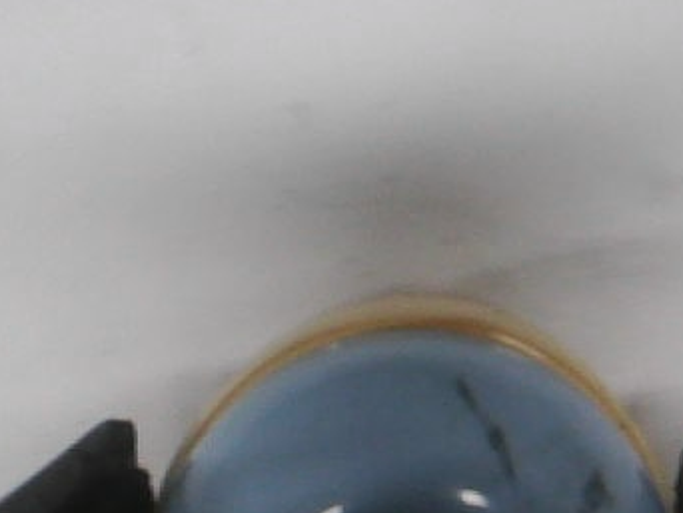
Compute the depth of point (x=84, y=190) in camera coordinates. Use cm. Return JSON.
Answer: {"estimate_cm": 15.4}
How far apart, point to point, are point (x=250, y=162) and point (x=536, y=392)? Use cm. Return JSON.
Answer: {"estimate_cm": 6.9}
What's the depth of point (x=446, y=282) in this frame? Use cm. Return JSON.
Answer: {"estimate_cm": 15.0}
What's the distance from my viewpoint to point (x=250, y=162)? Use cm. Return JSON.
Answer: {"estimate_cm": 15.2}
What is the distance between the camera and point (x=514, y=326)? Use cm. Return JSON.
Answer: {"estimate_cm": 14.5}
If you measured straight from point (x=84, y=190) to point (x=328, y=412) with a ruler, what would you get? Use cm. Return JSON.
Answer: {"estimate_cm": 7.2}
